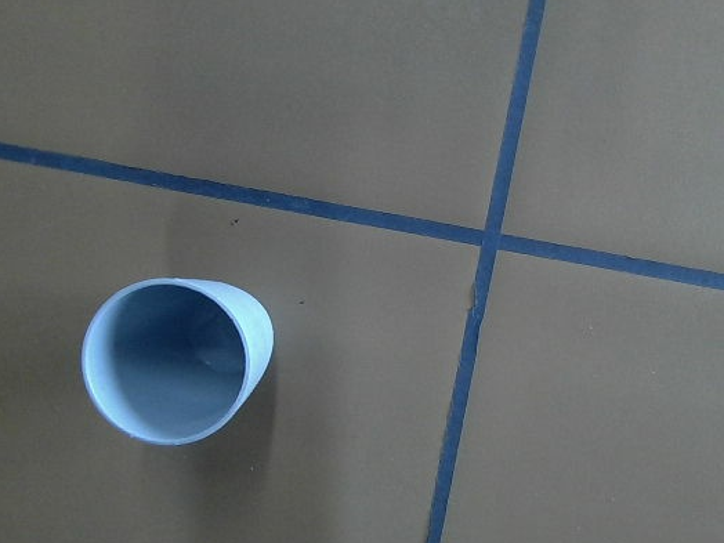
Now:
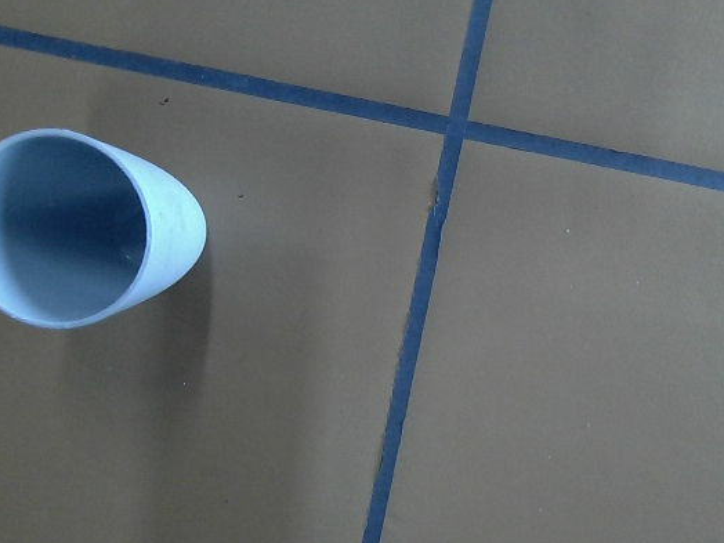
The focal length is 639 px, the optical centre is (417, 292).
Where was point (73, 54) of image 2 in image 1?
[155, 182]
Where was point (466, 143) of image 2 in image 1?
[499, 253]
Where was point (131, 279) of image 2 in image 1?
[208, 380]
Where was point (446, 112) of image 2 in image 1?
[482, 227]
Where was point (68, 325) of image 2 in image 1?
[177, 442]
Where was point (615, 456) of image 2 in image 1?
[637, 526]
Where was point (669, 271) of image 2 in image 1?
[681, 361]
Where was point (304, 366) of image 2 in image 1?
[359, 451]
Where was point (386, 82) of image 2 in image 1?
[429, 202]
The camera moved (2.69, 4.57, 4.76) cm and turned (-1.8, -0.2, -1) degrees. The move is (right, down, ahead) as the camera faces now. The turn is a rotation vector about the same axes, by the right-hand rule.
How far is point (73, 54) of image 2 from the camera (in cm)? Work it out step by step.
Match in image 1: (155, 182)
Lens distortion: small
Without the rotation = (155, 182) rotated by (1.8, 0.2, 1) degrees = (158, 157)
Shift in y = 157 − 54 = 103 px
Pixels from centre = 157 − 292 = -135 px
Depth = (focal length × move down − pixels from centre × move ahead) / shift = (639 × 4.57 − (-135) × 4.76) / 103 = (2920.23 − (-642.6)) / 103 = 3562.83 / 103 = 34.6 cm
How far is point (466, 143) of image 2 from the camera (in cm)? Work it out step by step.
Match in image 1: (499, 253)
Lens distortion: small
Without the rotation = (499, 253) rotated by (1.8, 0.2, 1) degrees = (502, 234)
Shift in y = 234 − 143 = 91 px
Pixels from centre = 234 − 292 = -58 px
Depth = (focal length × move down − pixels from centre × move ahead) / shift = (639 × 4.57 − (-58) × 4.76) / 91 = (2920.23 − (-276.08)) / 91 = 3196.31 / 91 = 35.1 cm
